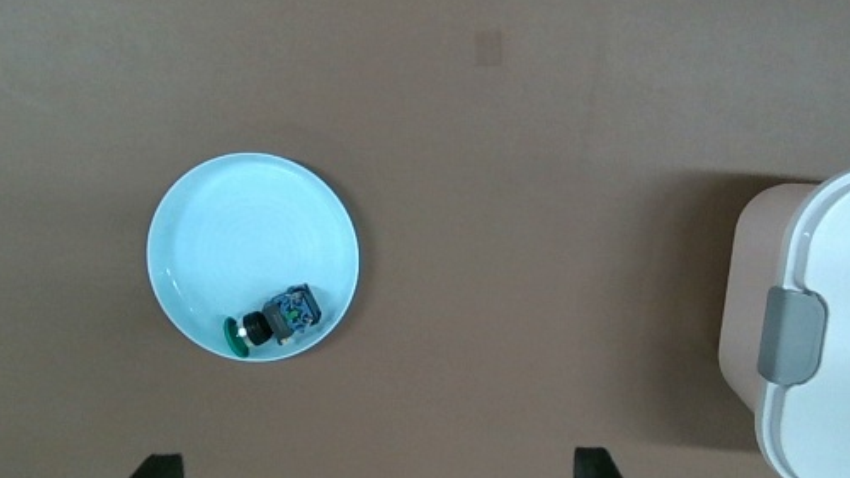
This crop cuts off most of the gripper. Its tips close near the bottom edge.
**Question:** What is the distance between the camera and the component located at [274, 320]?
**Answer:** 22.2 inches

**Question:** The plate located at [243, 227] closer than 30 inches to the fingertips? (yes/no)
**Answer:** Yes

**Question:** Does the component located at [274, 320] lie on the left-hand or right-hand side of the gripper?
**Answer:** Left

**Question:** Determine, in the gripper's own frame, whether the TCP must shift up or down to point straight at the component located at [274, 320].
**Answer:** Down

